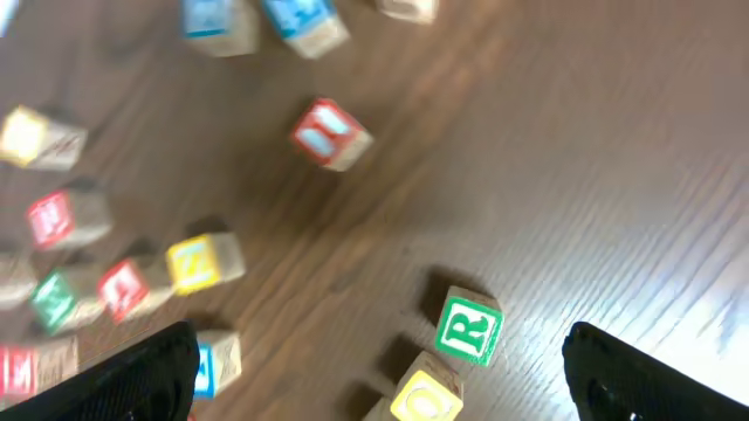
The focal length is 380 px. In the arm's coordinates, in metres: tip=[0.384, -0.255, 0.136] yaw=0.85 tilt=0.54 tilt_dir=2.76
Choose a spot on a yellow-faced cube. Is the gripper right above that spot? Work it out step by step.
Yellow-faced cube: at (427, 399)
Where the gripper would land: (421, 277)
Gap right in the picture ≈ 0.006 m
Gap up in the picture ≈ -0.061 m
Picture right, in the arm's axes = (cos(yaw), sin(yaw)) = (cos(0.85), sin(0.85)) = (0.660, 0.751)
Picture up, in the arm's axes = (-sin(yaw), cos(yaw)) = (-0.751, 0.660)
Move = gap right × picture right + gap up × picture up = 0.006 × (0.660, 0.751) + (-0.061) × (-0.751, 0.660) = (0.050, -0.036) m
Goal = tip + move = (0.384, -0.255) + (0.050, -0.036) = (0.434, -0.291) m
Length of the move = √(0.050² + (-0.036)²) = 0.062 m
Lined up (within 0.02 m)? 0.062 ≥ 0.02, so no
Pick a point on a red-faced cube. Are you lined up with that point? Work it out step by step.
Red-faced cube: at (331, 136)
Where the gripper would land: (421, 277)
Gap right in the picture ≈ -0.049 m
Gap up in the picture ≈ 0.083 m
Picture right, in the arm's axes = (cos(yaw), sin(yaw)) = (cos(0.85), sin(0.85)) = (0.660, 0.751)
Picture up, in the arm's axes = (-sin(yaw), cos(yaw)) = (-0.751, 0.660)
Move = gap right × picture right + gap up × picture up = -0.049 × (0.660, 0.751) + 0.083 × (-0.751, 0.660) = (-0.095, 0.018) m
Goal = tip + move = (0.384, -0.255) + (-0.095, 0.018) = (0.289, -0.237) m
Length of the move = √((-0.095)² + 0.018²) = 0.097 m
Lined up (within 0.02 m)? 0.097 ≥ 0.02, so no
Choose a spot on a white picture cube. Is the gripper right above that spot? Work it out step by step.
White picture cube: at (42, 144)
Where the gripper would land: (421, 277)
Gap right in the picture ≈ -0.260 m
Gap up in the picture ≈ 0.087 m
Picture right, in the arm's axes = (cos(yaw), sin(yaw)) = (cos(0.85), sin(0.85)) = (0.660, 0.751)
Picture up, in the arm's axes = (-sin(yaw), cos(yaw)) = (-0.751, 0.660)
Move = gap right × picture right + gap up × picture up = -0.260 × (0.660, 0.751) + 0.087 × (-0.751, 0.660) = (-0.237, -0.138) m
Goal = tip + move = (0.384, -0.255) + (-0.237, -0.138) = (0.147, -0.393) m
Length of the move = √((-0.237)² + (-0.138)²) = 0.274 m
Lined up (within 0.02 m)? 0.274 ≥ 0.02, so no
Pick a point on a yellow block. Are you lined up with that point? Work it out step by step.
Yellow block: at (191, 255)
Where the gripper would land: (421, 277)
Gap right in the picture ≈ -0.138 m
Gap up in the picture ≈ 0.013 m
Picture right, in the arm's axes = (cos(yaw), sin(yaw)) = (cos(0.85), sin(0.85)) = (0.660, 0.751)
Picture up, in the arm's axes = (-sin(yaw), cos(yaw)) = (-0.751, 0.660)
Move = gap right × picture right + gap up × picture up = -0.138 × (0.660, 0.751) + 0.013 × (-0.751, 0.660) = (-0.101, -0.095) m
Goal = tip + move = (0.384, -0.255) + (-0.101, -0.095) = (0.283, -0.350) m
Length of the move = √((-0.101)² + (-0.095)²) = 0.139 m
Lined up (within 0.02 m)? 0.139 ≥ 0.02, so no
